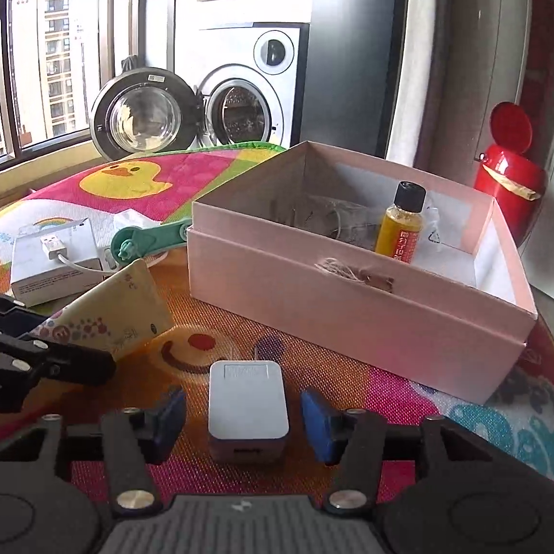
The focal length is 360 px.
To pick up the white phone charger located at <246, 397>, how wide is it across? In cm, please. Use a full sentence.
The estimated width of the white phone charger located at <246, 397> is 3.0 centimetres.
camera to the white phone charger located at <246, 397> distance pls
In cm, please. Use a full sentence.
Measured from the camera, the white phone charger located at <246, 397> is 14.0 centimetres away.
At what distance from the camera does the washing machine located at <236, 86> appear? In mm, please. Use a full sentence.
The distance between the lens and the washing machine located at <236, 86> is 1293 millimetres.
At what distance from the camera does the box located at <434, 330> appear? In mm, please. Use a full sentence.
The camera is separated from the box located at <434, 330> by 161 millimetres.
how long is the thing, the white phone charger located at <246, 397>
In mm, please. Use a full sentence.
The real-world length of the white phone charger located at <246, 397> comes to approximately 43 millimetres.
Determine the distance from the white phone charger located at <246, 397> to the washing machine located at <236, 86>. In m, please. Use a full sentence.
The actual distance between the white phone charger located at <246, 397> and the washing machine located at <236, 86> is close to 1.494 metres.
